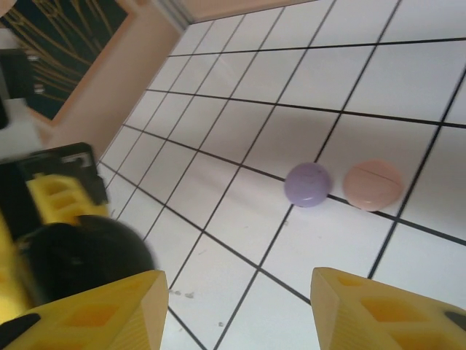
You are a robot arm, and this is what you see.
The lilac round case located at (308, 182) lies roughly 8.5in from the fingertips.
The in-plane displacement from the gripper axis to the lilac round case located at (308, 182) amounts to 2.9in to the right and 2.5in down.
